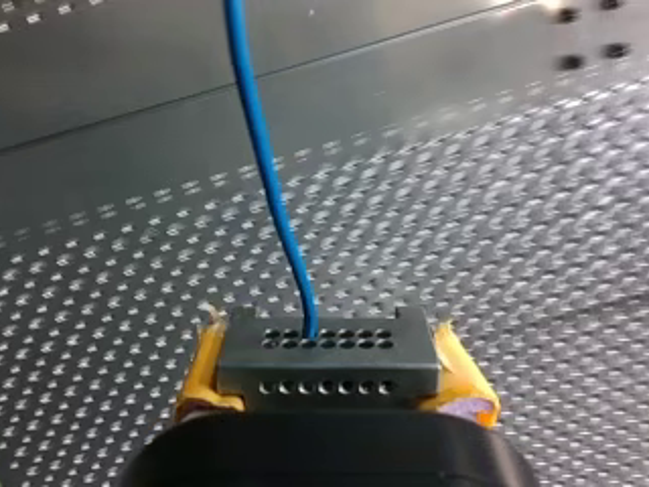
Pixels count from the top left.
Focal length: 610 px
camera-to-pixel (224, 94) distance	395 mm.
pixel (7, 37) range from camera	374 mm.
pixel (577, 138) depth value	425 mm.
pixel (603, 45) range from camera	405 mm.
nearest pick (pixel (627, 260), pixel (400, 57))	Pixel (400, 57).
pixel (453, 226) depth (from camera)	439 mm.
